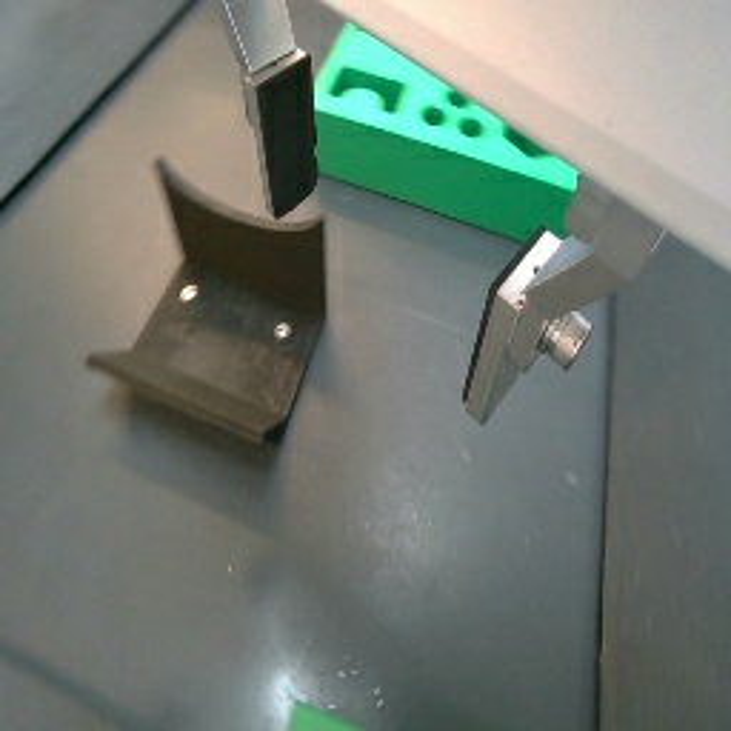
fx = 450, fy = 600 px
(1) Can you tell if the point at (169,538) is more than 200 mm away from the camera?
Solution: yes
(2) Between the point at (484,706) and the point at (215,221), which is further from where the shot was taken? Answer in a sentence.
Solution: Of the point at (215,221) and the point at (484,706), the more distant from the viewpoint is the point at (215,221).
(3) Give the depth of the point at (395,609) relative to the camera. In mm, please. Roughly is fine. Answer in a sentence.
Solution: From where the picture was taken, the point at (395,609) is about 252 mm away.
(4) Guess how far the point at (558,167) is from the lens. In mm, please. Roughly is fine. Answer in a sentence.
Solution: The camera depth at the point at (558,167) is 348 mm.
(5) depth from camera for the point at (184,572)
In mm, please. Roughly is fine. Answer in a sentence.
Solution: The camera is separated from the point at (184,572) by 256 mm.
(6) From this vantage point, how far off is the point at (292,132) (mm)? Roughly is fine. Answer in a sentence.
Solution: In this image, the depth of the point at (292,132) is roughly 150 mm.
